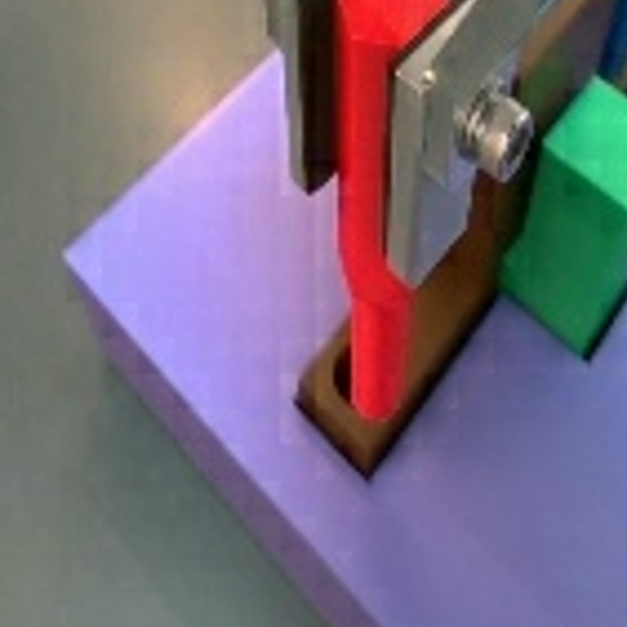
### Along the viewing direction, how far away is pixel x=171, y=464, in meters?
0.284

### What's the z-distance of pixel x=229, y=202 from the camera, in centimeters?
27.2

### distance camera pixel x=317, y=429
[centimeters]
22.6

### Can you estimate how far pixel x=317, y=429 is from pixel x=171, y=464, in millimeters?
85

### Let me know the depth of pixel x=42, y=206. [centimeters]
34.7

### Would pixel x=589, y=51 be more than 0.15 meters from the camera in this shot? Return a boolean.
True

